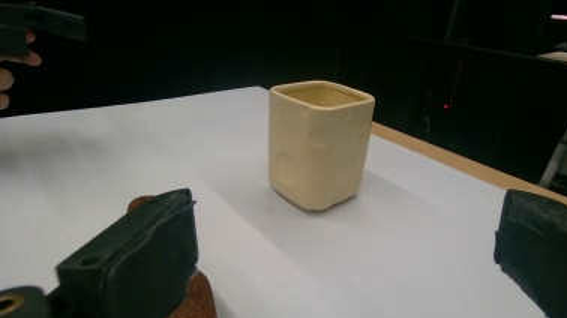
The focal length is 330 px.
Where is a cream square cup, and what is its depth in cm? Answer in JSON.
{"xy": [321, 111], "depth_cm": 26.9}
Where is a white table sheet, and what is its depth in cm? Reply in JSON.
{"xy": [365, 281], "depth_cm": 25.5}
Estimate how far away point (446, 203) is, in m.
0.36
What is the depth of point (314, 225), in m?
0.31
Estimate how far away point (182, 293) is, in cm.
8.4
